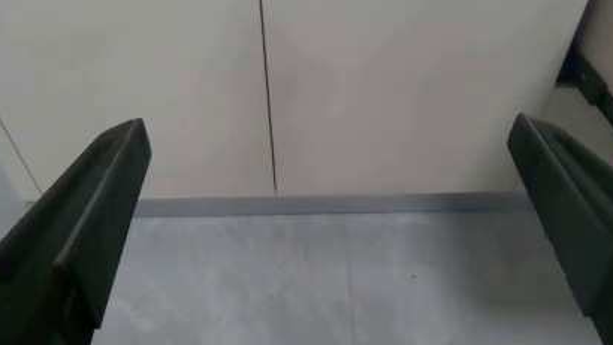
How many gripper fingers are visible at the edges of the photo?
There are two gripper fingers.

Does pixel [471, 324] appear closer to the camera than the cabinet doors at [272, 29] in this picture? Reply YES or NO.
NO

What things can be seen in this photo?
Two dark gripper fingers, pale flat panels that look like cabinet fronts, a strip along their base, and a floor.

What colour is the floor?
Grey

